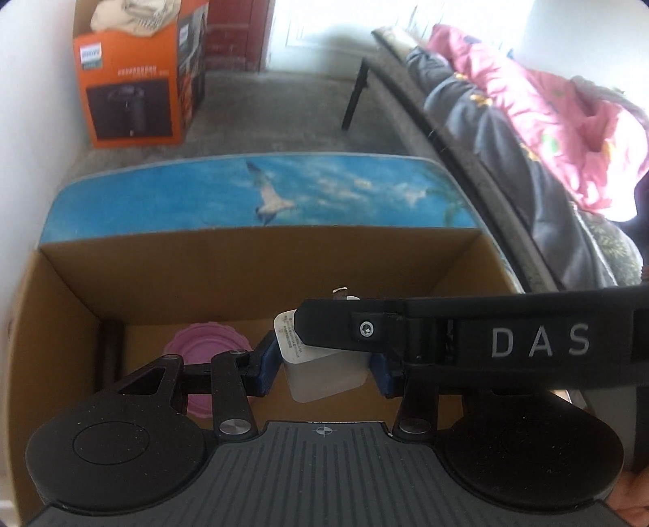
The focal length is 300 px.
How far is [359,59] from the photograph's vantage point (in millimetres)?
1533

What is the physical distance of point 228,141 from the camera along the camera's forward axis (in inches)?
42.49

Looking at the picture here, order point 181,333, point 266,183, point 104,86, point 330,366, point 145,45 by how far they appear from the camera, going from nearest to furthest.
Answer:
point 330,366 → point 181,333 → point 266,183 → point 145,45 → point 104,86

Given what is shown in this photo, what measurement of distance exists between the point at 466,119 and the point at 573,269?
0.363 m

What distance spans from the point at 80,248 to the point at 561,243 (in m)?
0.533

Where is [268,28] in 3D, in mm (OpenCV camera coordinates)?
(-316, -1308, 1272)

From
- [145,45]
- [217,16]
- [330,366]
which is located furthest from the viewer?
[217,16]

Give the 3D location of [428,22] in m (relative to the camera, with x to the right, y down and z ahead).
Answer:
(0.624, -1.480, 1.324)

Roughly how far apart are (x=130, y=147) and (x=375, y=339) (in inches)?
50.39

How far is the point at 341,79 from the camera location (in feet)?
5.372

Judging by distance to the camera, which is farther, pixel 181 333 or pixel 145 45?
pixel 145 45

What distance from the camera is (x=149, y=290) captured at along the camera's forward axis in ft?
0.581

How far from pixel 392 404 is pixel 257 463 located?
7.98 inches

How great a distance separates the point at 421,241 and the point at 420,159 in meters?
0.298

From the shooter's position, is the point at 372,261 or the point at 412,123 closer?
the point at 372,261

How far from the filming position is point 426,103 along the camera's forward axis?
591 mm

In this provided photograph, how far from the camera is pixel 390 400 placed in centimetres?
22.6

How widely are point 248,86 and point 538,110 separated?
1.373 m

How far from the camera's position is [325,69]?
1.569 meters

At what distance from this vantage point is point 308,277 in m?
0.205

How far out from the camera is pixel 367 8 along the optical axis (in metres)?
1.245

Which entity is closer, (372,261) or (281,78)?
(372,261)

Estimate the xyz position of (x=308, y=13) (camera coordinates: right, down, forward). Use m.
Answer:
(-0.093, -1.392, 1.238)
